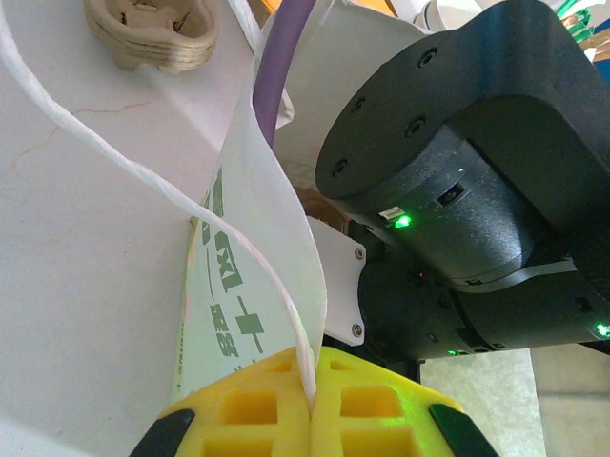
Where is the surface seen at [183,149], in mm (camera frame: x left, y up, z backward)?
(116, 74, -356)

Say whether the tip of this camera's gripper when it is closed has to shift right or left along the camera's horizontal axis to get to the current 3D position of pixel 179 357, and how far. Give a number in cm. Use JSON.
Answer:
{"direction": "left", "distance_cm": 10.0}

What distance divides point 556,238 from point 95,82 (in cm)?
37.2

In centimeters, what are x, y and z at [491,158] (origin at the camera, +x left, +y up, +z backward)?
(-4.3, 1.6, -8.5)

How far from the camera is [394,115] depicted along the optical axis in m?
0.100

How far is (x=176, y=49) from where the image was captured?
0.311 metres

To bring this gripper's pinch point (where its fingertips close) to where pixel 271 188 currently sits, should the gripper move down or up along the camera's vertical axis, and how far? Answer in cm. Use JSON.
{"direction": "up", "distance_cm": 4.4}

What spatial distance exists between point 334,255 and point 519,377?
0.425 metres

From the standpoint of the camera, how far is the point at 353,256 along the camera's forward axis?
19.4 cm

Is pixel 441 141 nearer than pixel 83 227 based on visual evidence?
Yes

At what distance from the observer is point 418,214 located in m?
0.095

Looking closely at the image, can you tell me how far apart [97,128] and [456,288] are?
0.322 m

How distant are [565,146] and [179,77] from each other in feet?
1.236

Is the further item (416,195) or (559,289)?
(559,289)

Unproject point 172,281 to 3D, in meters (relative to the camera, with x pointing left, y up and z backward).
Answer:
(0.112, -0.045, -0.314)

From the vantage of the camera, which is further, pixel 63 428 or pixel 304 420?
pixel 63 428

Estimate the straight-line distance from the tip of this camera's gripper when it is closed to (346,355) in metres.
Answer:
0.014

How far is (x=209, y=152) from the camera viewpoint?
368 millimetres

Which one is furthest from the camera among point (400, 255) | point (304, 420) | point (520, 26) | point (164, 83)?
point (164, 83)

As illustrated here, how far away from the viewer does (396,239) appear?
0.110 m

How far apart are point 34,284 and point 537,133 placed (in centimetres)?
31.5

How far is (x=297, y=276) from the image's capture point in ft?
0.286

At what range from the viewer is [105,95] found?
335 millimetres

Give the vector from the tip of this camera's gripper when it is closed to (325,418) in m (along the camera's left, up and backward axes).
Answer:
(-0.002, 0.004, 0.033)

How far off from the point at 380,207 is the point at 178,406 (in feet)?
0.207

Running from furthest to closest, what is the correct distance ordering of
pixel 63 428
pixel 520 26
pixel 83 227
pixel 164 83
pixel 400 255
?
pixel 164 83 > pixel 83 227 > pixel 63 428 > pixel 400 255 > pixel 520 26

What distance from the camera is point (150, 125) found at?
1.140 ft
